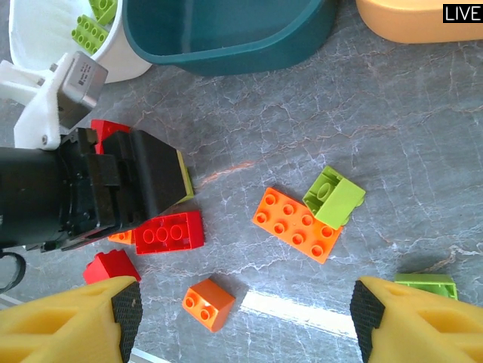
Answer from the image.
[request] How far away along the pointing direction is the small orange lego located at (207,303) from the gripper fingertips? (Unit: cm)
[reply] Approx. 9.6 centimetres
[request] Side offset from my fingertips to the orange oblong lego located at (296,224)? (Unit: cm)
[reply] 3.8 centimetres to the right
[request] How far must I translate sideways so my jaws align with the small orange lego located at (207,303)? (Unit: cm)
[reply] 3.0 centimetres to the left
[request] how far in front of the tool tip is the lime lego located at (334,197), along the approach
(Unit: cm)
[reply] Approx. 9.4 centimetres
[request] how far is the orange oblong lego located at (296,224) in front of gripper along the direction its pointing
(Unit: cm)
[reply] Approx. 11.5 centimetres
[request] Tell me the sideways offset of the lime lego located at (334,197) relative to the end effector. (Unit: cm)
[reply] 5.6 centimetres to the right
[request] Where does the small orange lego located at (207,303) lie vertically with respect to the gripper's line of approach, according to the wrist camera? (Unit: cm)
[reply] 11.6 centimetres down
